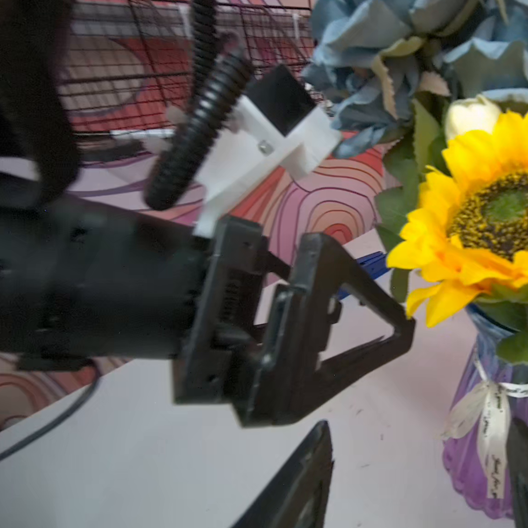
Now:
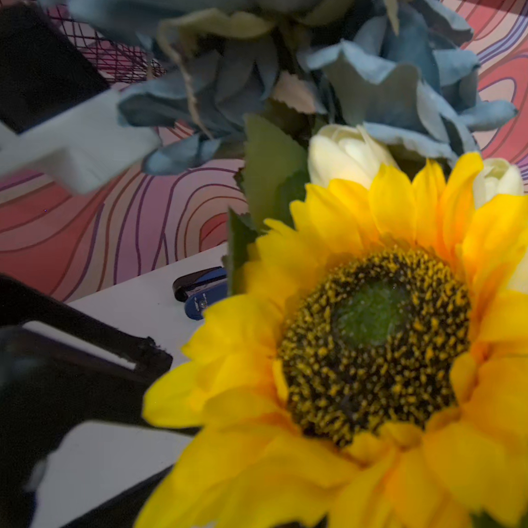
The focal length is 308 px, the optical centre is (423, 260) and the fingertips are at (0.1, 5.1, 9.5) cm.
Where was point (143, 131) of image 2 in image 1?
[335, 132]
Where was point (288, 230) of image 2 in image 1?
[439, 171]
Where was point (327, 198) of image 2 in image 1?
[465, 143]
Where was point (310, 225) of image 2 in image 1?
[456, 162]
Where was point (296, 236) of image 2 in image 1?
[446, 173]
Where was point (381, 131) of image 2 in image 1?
[496, 94]
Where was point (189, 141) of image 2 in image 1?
[366, 132]
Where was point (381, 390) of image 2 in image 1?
[525, 235]
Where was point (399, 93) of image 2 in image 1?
[508, 64]
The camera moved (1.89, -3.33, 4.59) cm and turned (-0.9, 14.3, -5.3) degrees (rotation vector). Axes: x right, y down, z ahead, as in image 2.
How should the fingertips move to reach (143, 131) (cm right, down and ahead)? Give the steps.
Match in image 1: (335, 132)
Lens distortion: small
Corrected for the turn = (335, 132) rotated by (0.9, -14.3, 5.3) degrees = (257, 100)
Parallax in x = 257 - 143 = 114 px
Pixels from centre = 257 - 423 = -166 px
Depth = (focal length · move right - pixels from centre · move ahead) / parallax = (308 · 1.89 - (-166) · 4.59) / 114 = (582.12 - (-761.94)) / 114 = 1344.06 / 114 = 11.8 cm
Right of the camera ≈ -10.8 cm
Down from the camera ≈ -4.6 cm
Offset = (right, down, depth) - fingertips = (-10.8, -4.6, 11.8) - (0.1, 5.1, 9.5) = (-10.9, -9.7, 2.3) cm
Between the fingers? no
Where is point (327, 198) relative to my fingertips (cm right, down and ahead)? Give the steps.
Match in image 1: (465, 143)
Lens distortion: small
Corrected for the turn = (465, 143) rotated by (0.9, -14.3, 5.3) degrees = (399, 139)
Parallax in x = 399 - 327 = 72 px
Pixels from centre = 399 - 423 = -24 px
Depth = (focal length · move right - pixels from centre · move ahead) / parallax = (308 · 1.89 - (-24) · 4.59) / 72 = (582.12 - (-110.16)) / 72 = 692.28 / 72 = 9.6 cm
Right of the camera = (x - centre x) · depth / focal length = (327 - 423) · 9.6 / 308 = -3.0 cm
Down from the camera = (y - centre y) · depth / focal length = (198 - 260) · 9.6 / 308 = -1.9 cm
Offset = (right, down, depth) - fingertips = (-3.0, -1.9, 9.6) - (0.1, 5.1, 9.5) = (-3.1, -7.0, 0.1) cm
Between the fingers? no
